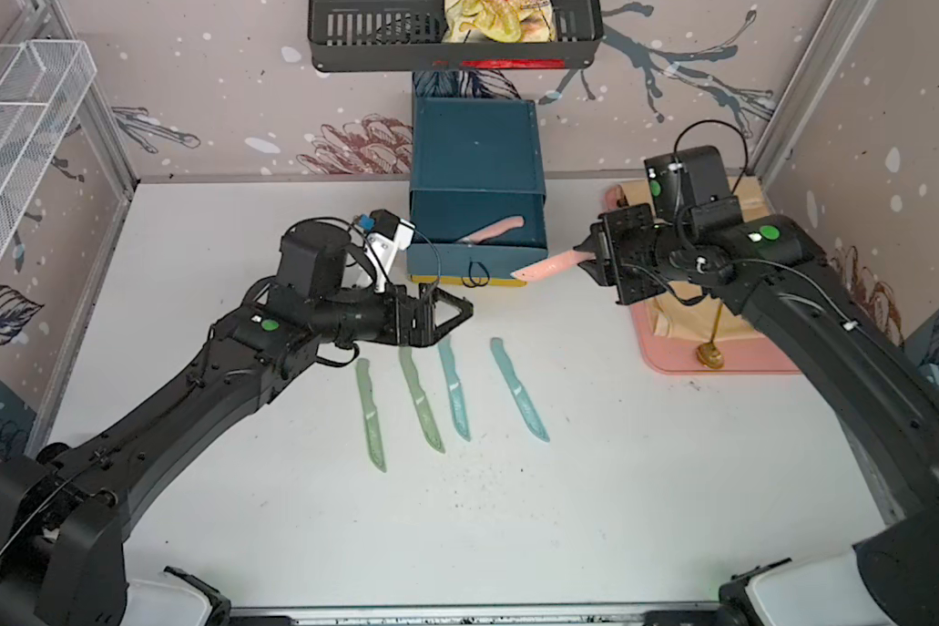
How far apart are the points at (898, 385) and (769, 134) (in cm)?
84.8
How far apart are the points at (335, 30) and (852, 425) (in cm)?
77.0
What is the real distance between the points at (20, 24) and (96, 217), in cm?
36.1
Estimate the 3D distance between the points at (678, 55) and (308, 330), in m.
0.835
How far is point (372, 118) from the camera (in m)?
1.202
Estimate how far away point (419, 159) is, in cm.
94.9
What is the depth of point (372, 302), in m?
0.707
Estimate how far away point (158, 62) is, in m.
1.107
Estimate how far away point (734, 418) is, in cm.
92.7
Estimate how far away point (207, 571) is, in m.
0.807
